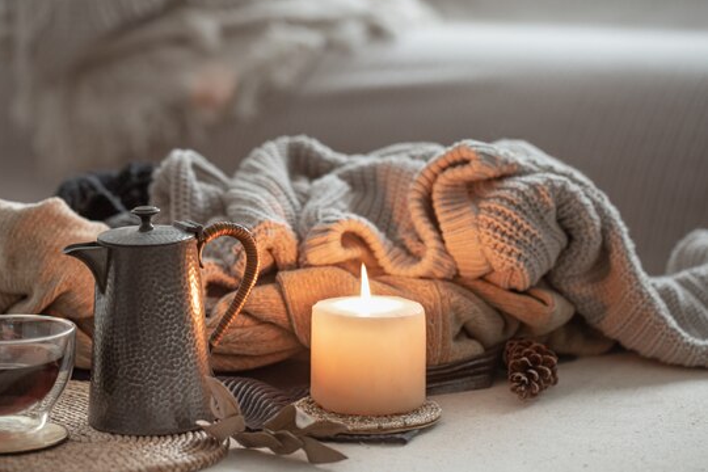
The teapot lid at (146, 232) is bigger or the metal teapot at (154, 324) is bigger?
the metal teapot
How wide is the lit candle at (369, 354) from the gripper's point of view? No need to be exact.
0.1 m
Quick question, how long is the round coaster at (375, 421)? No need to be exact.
0.1 m
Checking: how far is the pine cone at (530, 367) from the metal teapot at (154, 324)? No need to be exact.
0.3 m
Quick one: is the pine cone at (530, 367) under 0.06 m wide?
yep
